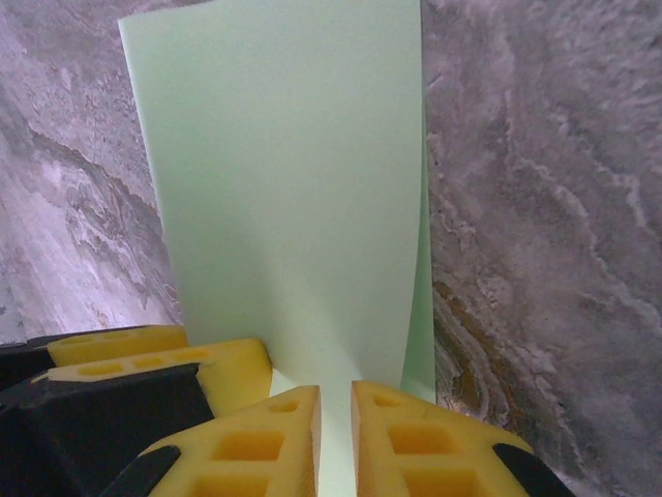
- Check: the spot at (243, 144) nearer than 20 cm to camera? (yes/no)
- yes
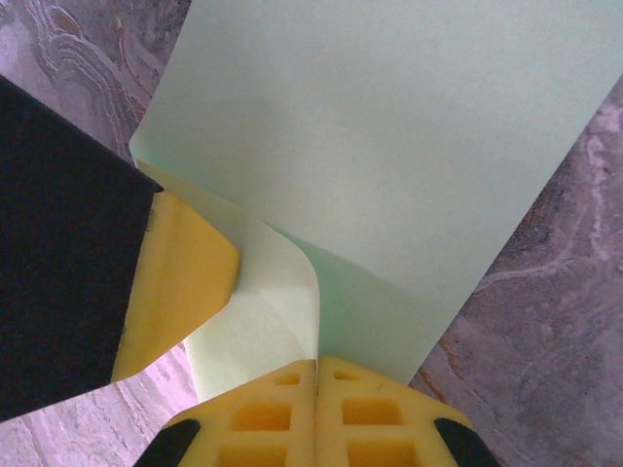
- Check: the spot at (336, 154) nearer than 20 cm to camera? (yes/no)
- yes
